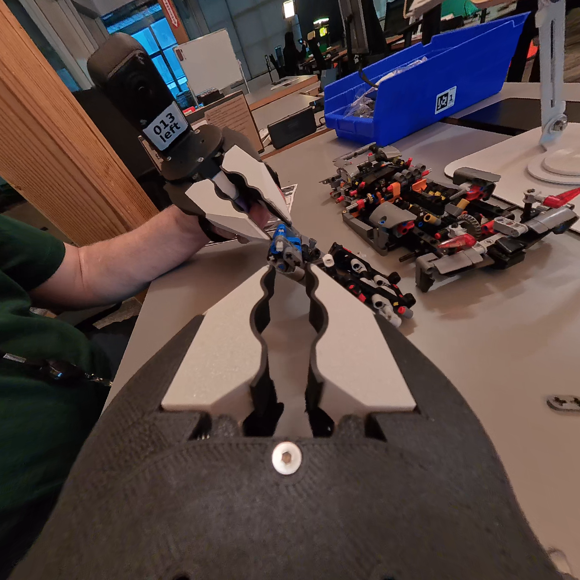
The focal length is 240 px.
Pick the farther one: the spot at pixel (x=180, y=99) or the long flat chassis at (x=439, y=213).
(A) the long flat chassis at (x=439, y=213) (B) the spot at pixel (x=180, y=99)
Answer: (B)
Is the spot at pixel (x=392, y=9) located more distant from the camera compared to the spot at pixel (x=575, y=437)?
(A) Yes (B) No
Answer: (A)
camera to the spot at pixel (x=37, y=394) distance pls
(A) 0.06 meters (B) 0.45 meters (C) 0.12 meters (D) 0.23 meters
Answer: (D)
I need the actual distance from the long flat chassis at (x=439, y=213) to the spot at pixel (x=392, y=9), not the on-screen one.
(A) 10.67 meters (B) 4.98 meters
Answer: (B)
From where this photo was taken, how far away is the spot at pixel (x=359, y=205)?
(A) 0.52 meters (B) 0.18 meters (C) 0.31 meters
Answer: (C)
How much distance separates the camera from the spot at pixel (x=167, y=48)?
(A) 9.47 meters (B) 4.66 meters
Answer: (B)
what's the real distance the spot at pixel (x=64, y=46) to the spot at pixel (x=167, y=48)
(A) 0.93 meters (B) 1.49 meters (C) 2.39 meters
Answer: (C)
